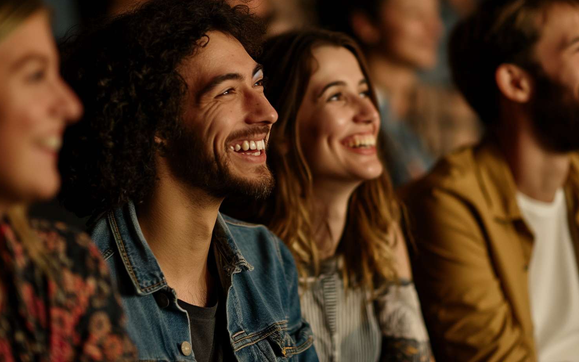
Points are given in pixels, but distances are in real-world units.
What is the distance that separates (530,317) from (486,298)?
170 millimetres

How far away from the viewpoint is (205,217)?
53.0 inches

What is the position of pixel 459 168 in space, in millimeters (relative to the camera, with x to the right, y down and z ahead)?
(459, -35, 2002)

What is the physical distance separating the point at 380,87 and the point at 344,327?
1.81 m

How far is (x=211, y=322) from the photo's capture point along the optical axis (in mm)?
1345

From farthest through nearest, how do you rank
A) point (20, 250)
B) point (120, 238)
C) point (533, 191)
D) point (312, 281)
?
point (533, 191)
point (312, 281)
point (120, 238)
point (20, 250)

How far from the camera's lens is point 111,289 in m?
1.07

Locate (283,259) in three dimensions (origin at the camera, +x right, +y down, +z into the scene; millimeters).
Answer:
(-13, 163, 1545)

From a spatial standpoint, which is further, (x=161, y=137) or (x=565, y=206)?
(x=565, y=206)

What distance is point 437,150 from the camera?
141 inches

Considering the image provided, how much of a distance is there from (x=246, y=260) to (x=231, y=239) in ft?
0.17

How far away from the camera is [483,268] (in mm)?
1875

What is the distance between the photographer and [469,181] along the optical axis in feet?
6.48

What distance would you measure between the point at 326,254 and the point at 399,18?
188 cm

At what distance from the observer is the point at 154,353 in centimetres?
122

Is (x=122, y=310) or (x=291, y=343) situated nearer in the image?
(x=122, y=310)

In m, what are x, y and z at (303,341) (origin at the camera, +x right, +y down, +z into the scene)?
(0.03, 0.32, 1.49)

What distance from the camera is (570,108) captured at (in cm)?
202

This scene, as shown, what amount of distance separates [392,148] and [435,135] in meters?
0.86

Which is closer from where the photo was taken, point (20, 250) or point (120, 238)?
point (20, 250)

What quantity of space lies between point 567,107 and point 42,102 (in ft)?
5.06

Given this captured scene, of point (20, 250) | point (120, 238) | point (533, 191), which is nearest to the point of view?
point (20, 250)

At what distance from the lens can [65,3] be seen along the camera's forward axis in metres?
3.25
